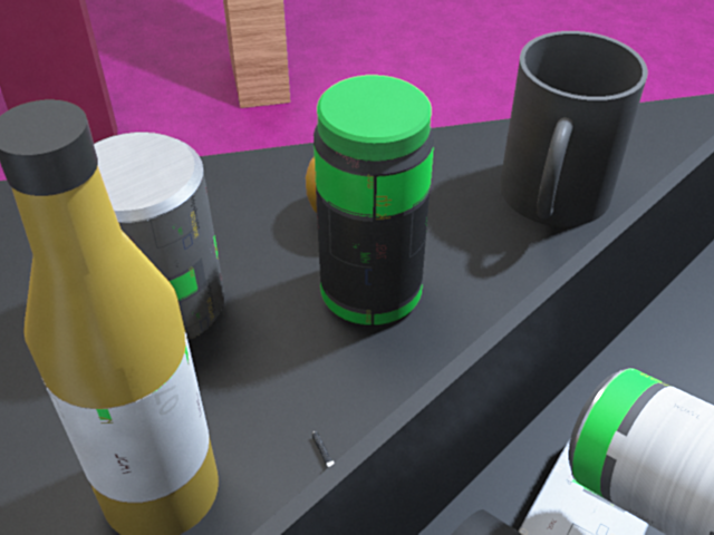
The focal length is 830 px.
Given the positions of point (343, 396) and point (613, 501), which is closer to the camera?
point (613, 501)

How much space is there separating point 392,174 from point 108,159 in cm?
15.6

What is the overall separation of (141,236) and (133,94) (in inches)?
71.65

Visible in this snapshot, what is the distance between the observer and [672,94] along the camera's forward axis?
2.157 metres

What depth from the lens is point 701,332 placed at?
0.507 meters

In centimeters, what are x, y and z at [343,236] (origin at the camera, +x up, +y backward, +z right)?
(1.7, -46.2, -0.8)

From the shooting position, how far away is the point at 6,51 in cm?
175.1

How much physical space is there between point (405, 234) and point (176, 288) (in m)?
0.132

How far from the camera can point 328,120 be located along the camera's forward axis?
42.3 cm

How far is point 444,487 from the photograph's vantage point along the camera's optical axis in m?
0.406

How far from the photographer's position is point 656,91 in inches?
85.20

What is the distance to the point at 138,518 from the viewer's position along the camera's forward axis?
40.1 centimetres

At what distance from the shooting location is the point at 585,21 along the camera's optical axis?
2.419 m

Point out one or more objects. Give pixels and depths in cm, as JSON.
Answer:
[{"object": "bottle", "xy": [105, 330], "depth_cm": 31.3}, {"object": "jar", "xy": [373, 196], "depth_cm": 43.5}, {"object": "mug", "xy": [570, 124], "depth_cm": 51.1}]

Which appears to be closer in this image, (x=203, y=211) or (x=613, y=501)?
(x=613, y=501)

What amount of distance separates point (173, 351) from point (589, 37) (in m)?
0.372

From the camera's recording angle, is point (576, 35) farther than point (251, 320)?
Yes

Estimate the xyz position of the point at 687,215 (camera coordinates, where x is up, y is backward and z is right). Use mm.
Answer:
(30, -478, 194)
